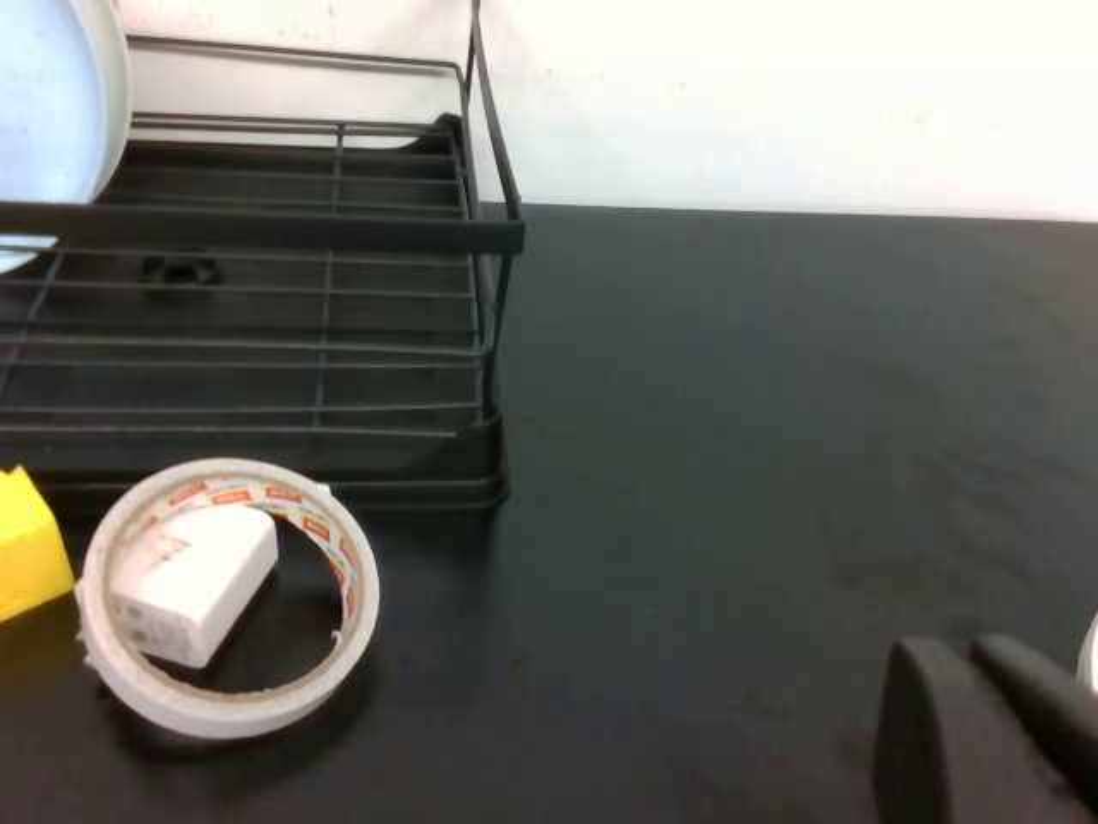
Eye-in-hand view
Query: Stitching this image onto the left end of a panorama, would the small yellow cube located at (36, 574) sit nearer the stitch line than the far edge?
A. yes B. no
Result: B
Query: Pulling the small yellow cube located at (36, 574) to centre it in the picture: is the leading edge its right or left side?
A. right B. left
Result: A
